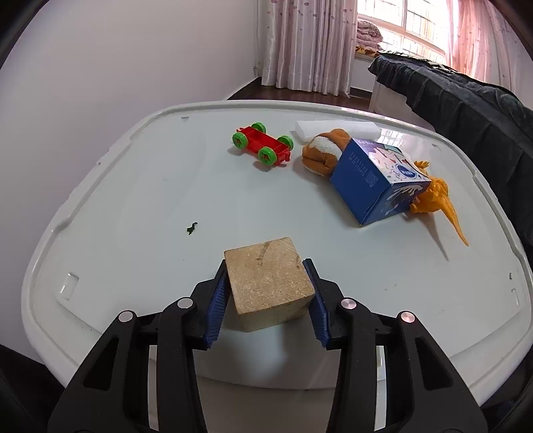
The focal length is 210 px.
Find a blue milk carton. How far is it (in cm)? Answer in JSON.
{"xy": [374, 178], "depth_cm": 12.8}
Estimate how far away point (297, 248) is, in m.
0.142
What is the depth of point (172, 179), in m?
0.193
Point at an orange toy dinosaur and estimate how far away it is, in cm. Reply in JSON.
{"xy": [433, 199], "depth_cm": 14.4}
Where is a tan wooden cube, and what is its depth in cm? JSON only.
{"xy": [272, 290], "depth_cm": 8.4}
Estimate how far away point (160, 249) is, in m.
0.138
